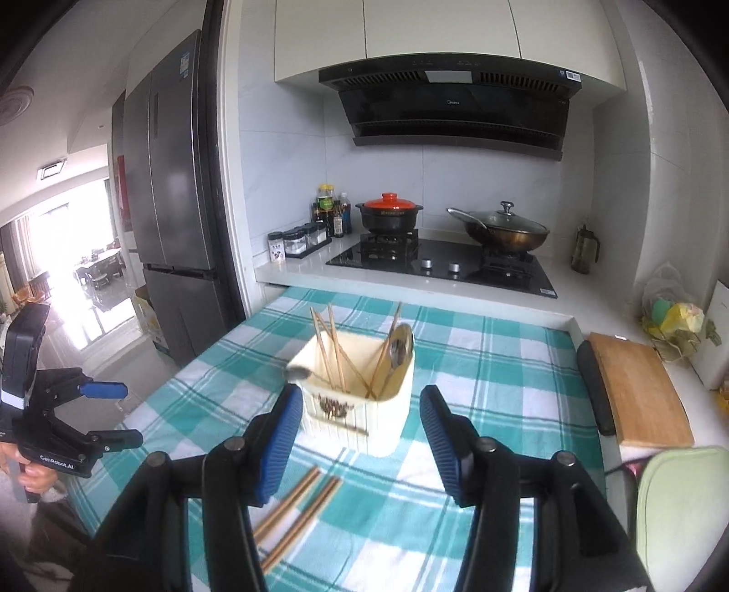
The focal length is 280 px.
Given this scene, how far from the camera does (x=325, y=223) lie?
3.872 ft

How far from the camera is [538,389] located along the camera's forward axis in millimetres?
464

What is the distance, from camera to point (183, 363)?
1.58m

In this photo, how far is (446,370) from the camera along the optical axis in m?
0.54

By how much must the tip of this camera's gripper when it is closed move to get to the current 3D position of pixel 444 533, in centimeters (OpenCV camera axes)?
(10.7, 24.1, 13.3)

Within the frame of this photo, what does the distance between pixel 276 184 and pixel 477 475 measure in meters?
1.12

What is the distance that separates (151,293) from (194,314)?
531 mm

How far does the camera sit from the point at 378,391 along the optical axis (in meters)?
0.43

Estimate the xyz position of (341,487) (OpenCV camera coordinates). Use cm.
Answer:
(-2.6, 24.0, 33.8)

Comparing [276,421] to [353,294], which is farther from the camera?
[353,294]

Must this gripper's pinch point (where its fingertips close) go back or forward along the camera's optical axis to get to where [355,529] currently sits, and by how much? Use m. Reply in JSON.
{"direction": "forward", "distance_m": 0.151}

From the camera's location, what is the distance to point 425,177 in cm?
111.6

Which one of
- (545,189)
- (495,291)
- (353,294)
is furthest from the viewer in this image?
(545,189)

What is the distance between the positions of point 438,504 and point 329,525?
0.484 feet

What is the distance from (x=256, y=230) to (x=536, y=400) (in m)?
0.98

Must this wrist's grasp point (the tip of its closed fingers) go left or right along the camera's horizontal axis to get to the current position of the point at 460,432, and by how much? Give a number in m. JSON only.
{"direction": "right", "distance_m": 0.031}

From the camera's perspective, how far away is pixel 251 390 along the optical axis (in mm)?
510

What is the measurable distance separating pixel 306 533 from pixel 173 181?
4.059 feet

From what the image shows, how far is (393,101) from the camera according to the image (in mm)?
845

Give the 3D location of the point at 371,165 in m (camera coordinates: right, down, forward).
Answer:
(0.055, -0.699, 1.182)

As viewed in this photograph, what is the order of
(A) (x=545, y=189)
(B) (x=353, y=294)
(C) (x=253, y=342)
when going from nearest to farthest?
(C) (x=253, y=342) < (B) (x=353, y=294) < (A) (x=545, y=189)

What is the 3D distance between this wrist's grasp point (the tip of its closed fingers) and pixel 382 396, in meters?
0.30

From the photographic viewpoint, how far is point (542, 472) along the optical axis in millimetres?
60

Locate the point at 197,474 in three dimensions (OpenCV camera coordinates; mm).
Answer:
(-48, 47, 62)

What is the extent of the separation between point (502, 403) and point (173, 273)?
1.41 m

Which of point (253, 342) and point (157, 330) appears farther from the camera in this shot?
point (157, 330)
